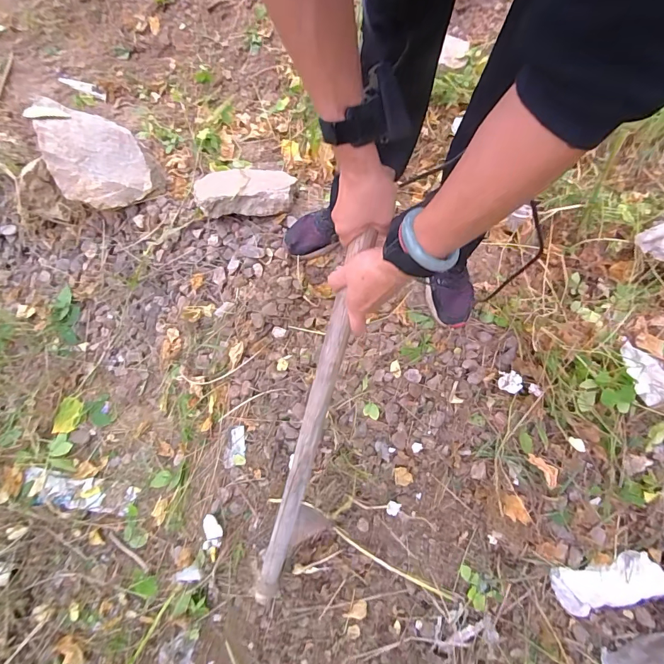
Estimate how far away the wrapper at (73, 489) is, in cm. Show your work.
Opposite edges: (23, 481), (134, 503)
Actual size ≈ 22.6 cm
Apparent size = sqrt((134 - 23)^2 + (503 - 481)^2) = 113 px
Focal length ≈ 390 px
Distance = focal length * actual size / apparent size = 390 * 22.6 / 113 = 78.0 cm
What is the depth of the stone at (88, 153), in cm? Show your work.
Opposite edges: (22, 114), (151, 160)
Actual size ≈ 29.9 cm
Apparent size = sqrt((151 - 22)^2 + (160 - 114)^2) = 137 px
Distance = focal length * actual size / apparent size = 390 * 29.9 / 137 = 85.1 cm
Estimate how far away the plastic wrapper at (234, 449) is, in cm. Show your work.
Opposite edges: (234, 426), (234, 467)
Actual size ≈ 8.4 cm
Apparent size = 467 - 426 = 41 px
Distance = focal length * actual size / apparent size = 390 * 8.4 / 41 = 79.9 cm
